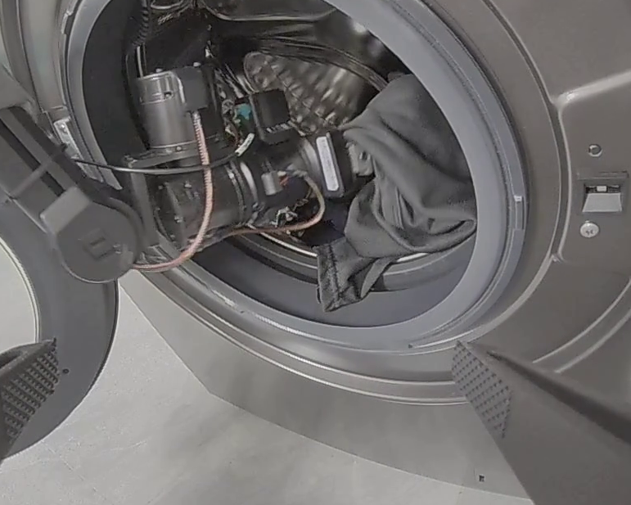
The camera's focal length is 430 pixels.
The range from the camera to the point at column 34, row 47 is 25.7 centimetres.
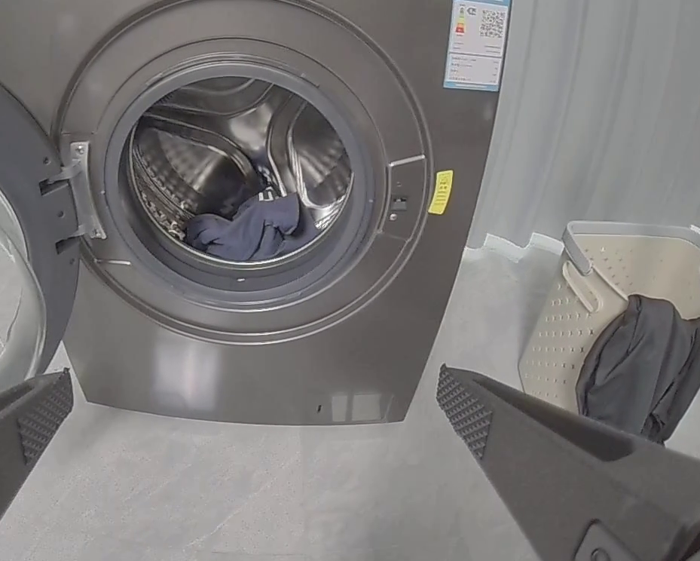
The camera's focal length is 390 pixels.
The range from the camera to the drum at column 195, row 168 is 70.5 centimetres.
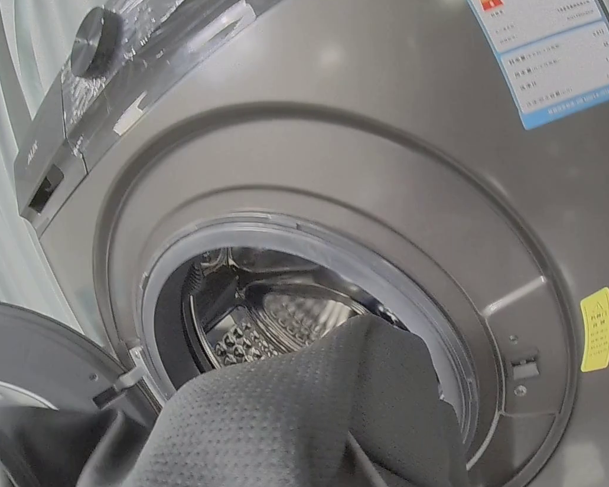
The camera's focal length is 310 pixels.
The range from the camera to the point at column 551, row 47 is 10.4 centimetres.
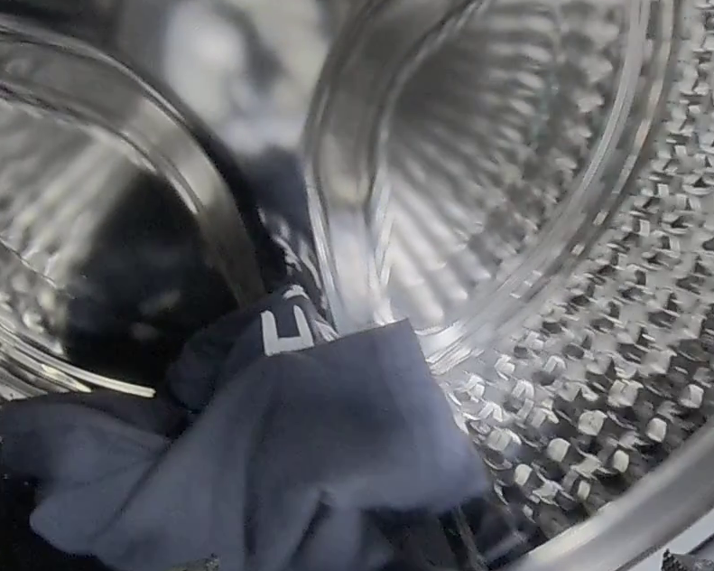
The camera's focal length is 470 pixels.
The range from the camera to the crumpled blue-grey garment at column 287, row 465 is 15.9 centimetres.
